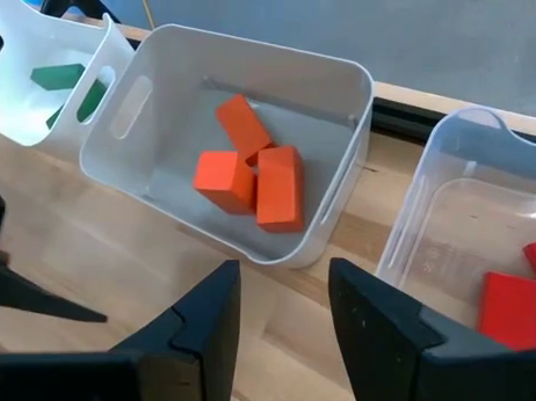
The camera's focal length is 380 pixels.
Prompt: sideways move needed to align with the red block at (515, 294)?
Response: The sideways correction needed to align the end effector with the red block at (515, 294) is 149 mm right.

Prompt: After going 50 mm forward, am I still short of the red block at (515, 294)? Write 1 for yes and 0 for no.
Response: 1

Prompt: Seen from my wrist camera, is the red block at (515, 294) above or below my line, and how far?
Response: In the wrist camera image, the vertical offset of the red block at (515, 294) from the gripper's pointing line is 72 mm down.

